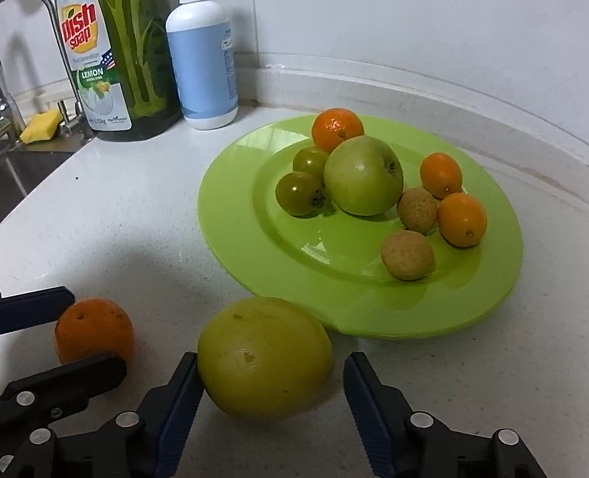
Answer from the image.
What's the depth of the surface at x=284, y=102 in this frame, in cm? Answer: It's 33.8cm away.
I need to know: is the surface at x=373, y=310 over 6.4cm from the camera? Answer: Yep.
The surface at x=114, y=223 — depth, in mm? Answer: Looks like 209mm.
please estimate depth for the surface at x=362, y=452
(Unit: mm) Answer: Approximately 109mm.
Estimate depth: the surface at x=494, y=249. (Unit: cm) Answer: Maybe 17.0cm.
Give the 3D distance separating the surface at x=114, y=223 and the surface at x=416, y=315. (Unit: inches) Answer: Just about 8.3in.
